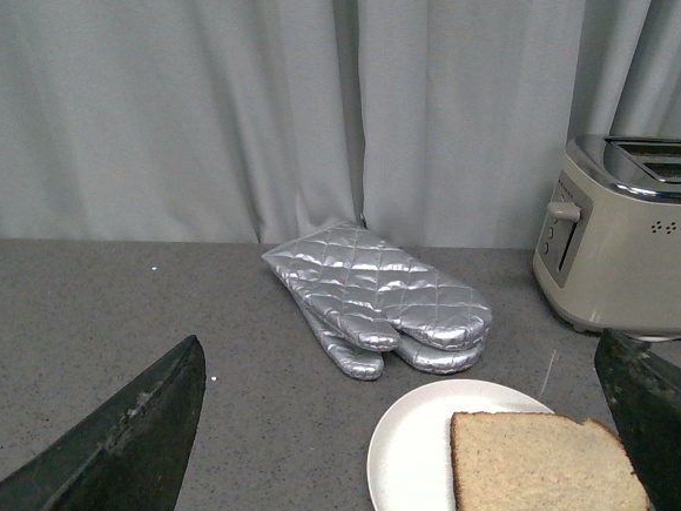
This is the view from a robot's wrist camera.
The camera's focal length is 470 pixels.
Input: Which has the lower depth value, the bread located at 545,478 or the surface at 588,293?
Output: The bread located at 545,478, I think.
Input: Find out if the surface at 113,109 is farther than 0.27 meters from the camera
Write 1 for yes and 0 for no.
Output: 1
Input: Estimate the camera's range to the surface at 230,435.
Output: The camera is 40.9 centimeters from the surface at 230,435.
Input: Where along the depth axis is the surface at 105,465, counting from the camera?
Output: It's 6.5 centimeters away.
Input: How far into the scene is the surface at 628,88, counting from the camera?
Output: Looks like 57.3 centimeters.
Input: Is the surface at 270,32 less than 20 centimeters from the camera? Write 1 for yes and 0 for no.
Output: 0
